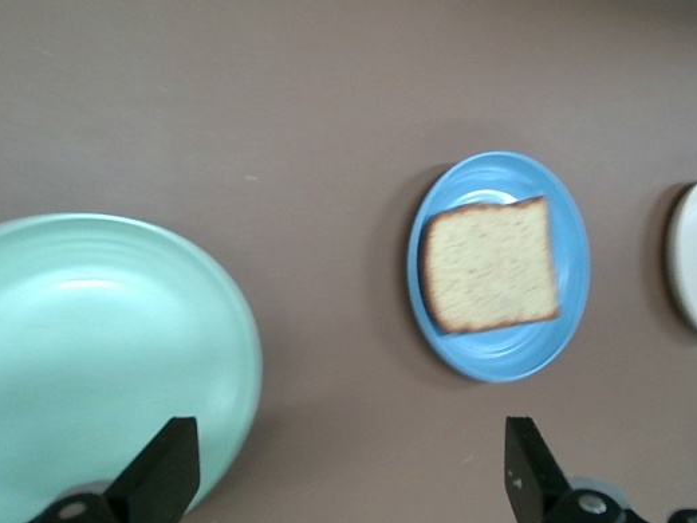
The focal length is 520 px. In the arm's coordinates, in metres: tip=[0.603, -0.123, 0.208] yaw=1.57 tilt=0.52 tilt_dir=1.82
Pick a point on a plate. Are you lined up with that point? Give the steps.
Plate: at (511, 353)
Where the gripper would land: (223, 338)
Gap right in the picture ≈ 0.250 m
Gap up in the picture ≈ -0.038 m
Picture right, in the arm's axes = (cos(yaw), sin(yaw)) = (cos(1.57), sin(1.57)) = (0.001, 1.000)
Picture up, in the arm's axes = (-sin(yaw), cos(yaw)) = (-1.000, 0.001)
Move = gap right × picture right + gap up × picture up = 0.250 × (0.001, 1.000) + (-0.038) × (-1.000, 0.001) = (0.038, 0.250) m
New position = tip + move = (0.603, -0.123) + (0.038, 0.250) = (0.641, 0.127) m
Length of the move = √(0.038² + 0.250²) = 0.253 m
Lined up (within 0.02 m)? 0.253 ≥ 0.02, so no
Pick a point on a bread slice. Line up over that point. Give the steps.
Bread slice: at (487, 268)
Where the gripper would land: (223, 338)
Gap right in the picture ≈ 0.216 m
Gap up in the picture ≈ 0.039 m
Picture right, in the arm's axes = (cos(yaw), sin(yaw)) = (cos(1.57), sin(1.57)) = (0.001, 1.000)
Picture up, in the arm's axes = (-sin(yaw), cos(yaw)) = (-1.000, 0.001)
Move = gap right × picture right + gap up × picture up = 0.216 × (0.001, 1.000) + 0.039 × (-1.000, 0.001) = (-0.039, 0.216) m
New position = tip + move = (0.603, -0.123) + (-0.039, 0.216) = (0.564, 0.093) m
Length of the move = √((-0.039)² + 0.216²) = 0.219 m
Lined up already (within 0.02 m)? 0.219 ≥ 0.02, so no
